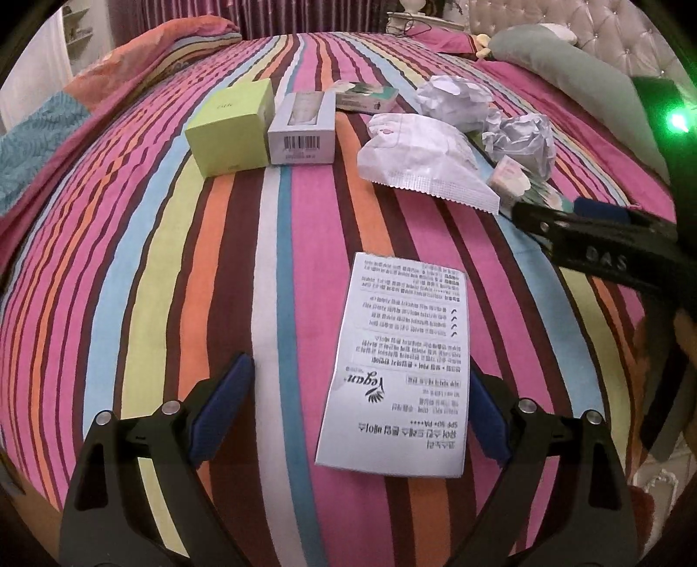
Work out whether pixel (442, 401) or pixel (404, 227) is the more distant one.
Options: pixel (442, 401) | pixel (404, 227)
pixel (404, 227)

What is the true 3D distance from pixel (325, 169) to pixel (462, 338)?
Options: 14.9 centimetres | 7.7 centimetres
14.9 centimetres

i need the depth for pixel (325, 169)
Options: 11.9 centimetres | 7.9 centimetres | 5.2 centimetres | 18.0 centimetres
18.0 centimetres

how far away is pixel (462, 338) from the camera in this shot
Options: 4.3 centimetres | 17.4 centimetres | 8.7 centimetres
8.7 centimetres

farther from camera: pixel (306, 95) or pixel (269, 308)?
Options: pixel (306, 95) | pixel (269, 308)
pixel (306, 95)

What distance is pixel (407, 80) from the camera at?
Options: 110.8 centimetres | 17.3 centimetres | 59.7 centimetres | 32.2 centimetres
32.2 centimetres

Find the real distance, not the image one, between pixel (404, 227) and pixel (442, 401).
Options: 20.4 centimetres | 10.4 centimetres
10.4 centimetres

